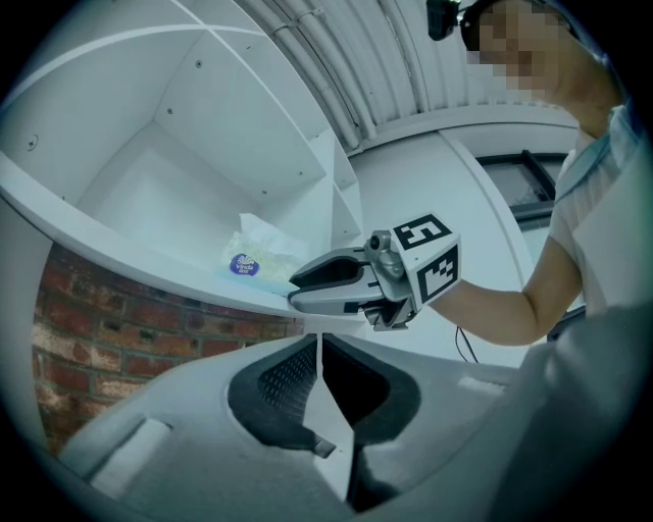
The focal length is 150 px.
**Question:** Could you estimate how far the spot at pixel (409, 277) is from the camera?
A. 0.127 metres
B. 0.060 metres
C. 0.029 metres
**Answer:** A.

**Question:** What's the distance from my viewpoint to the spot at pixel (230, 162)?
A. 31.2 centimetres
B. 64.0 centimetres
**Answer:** A.

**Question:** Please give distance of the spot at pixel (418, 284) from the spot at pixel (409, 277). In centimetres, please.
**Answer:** 1.5 centimetres

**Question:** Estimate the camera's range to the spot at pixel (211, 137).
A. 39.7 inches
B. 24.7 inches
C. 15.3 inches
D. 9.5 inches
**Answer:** D.

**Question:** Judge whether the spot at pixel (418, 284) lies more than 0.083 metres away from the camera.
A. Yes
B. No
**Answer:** A.

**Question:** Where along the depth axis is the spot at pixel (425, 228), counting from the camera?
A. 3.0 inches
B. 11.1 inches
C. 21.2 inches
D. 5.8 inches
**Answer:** D.

